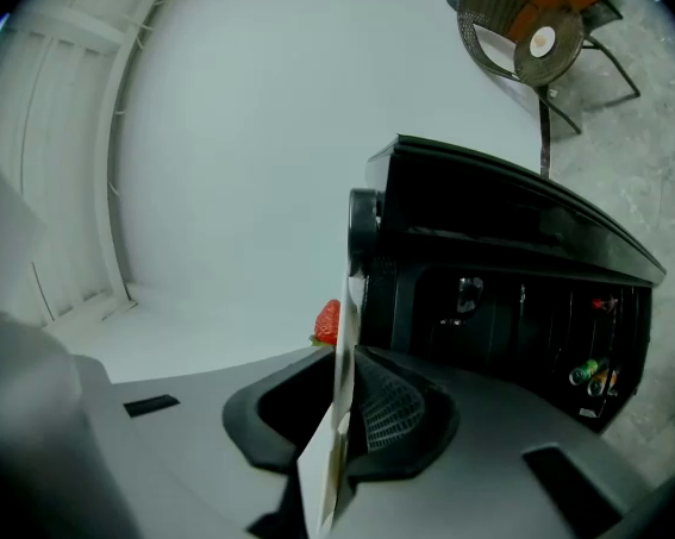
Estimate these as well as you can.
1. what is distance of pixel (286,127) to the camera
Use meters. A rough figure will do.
0.60 meters
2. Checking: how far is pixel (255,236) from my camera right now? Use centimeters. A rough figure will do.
79 centimeters
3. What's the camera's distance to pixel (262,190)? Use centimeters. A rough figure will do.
71 centimeters
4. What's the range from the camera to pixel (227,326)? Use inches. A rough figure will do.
38 inches
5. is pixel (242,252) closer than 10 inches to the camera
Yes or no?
no
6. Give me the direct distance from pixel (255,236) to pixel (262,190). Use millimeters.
207 millimeters
